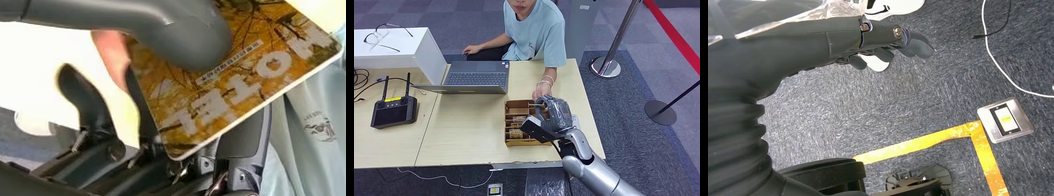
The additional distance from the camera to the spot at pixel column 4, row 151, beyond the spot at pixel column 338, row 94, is forty-nine inches.
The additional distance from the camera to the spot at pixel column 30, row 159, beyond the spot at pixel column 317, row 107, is fifty-four inches.
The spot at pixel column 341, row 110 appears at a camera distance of twenty-four inches.
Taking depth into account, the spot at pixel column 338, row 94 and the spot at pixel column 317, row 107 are two inches apart.
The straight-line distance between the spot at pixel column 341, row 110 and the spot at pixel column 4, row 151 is sixty-four inches.
